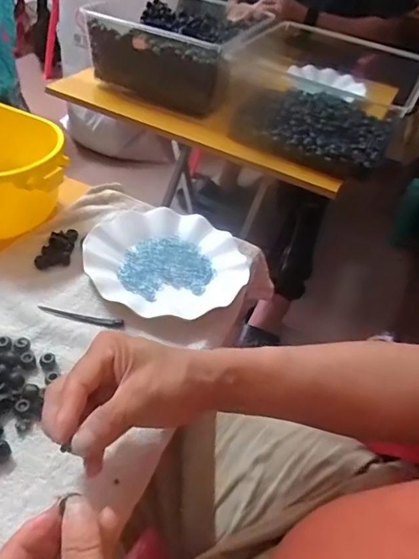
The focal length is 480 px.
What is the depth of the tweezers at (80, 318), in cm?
49.9
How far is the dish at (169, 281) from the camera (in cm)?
57.7
